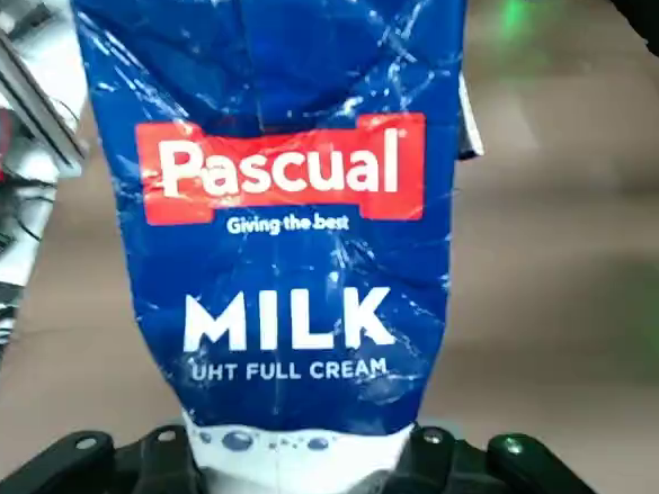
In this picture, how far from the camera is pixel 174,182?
3.0 in, roughly.
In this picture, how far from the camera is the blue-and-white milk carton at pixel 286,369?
3.3 in, roughly.
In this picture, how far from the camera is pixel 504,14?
39.4 in, roughly.
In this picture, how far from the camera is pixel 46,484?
3.5 in, roughly.
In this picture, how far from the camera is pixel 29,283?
26.0 in, roughly.
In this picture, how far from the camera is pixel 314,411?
3.4 in, roughly.
